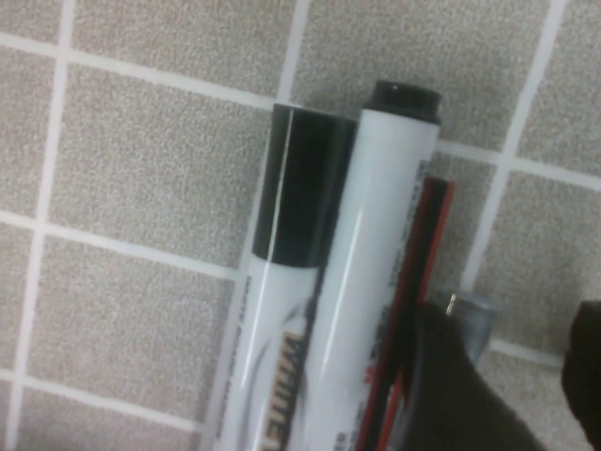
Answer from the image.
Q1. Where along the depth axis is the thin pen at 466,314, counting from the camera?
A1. Measured from the camera, the thin pen at 466,314 is 11.9 centimetres away.

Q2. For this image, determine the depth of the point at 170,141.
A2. The camera is separated from the point at 170,141 by 12.4 centimetres.

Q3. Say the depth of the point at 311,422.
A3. From where the picture was taken, the point at 311,422 is about 11.6 centimetres away.

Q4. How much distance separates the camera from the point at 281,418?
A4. In camera coordinates, the point at 281,418 has a depth of 11.7 centimetres.

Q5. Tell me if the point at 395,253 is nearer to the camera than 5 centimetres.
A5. nope

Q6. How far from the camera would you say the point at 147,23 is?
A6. Measured from the camera, the point at 147,23 is 12.1 centimetres away.

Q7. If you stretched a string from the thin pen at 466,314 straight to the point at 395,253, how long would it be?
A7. The Euclidean distance from the thin pen at 466,314 to the point at 395,253 measures 2.4 centimetres.

